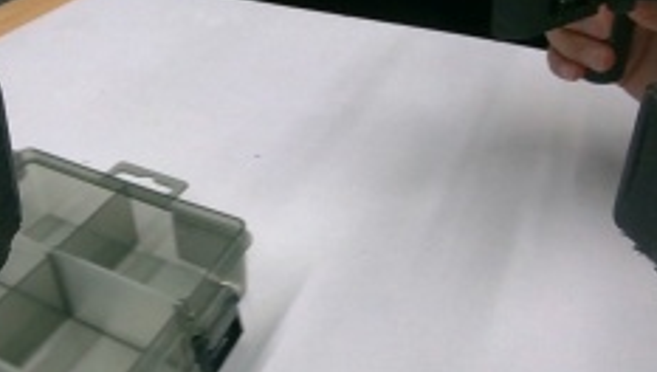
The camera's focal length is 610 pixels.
From the camera's viewpoint, the closer of the point at column 243, row 60 and the point at column 525, row 317 is the point at column 525, row 317.
The estimated depth of the point at column 38, row 260 from the camera is 0.246 m.
The depth at the point at column 224, row 128 is 0.391 m.
The distance separating the point at column 224, row 128 and the point at column 243, row 60 is roughly 0.098 m.
The point at column 517, row 15 is at a depth of 0.219 m.
In the real scene, the point at column 616, row 26 and the point at column 554, row 356 are separated by 0.151 m, point to point.
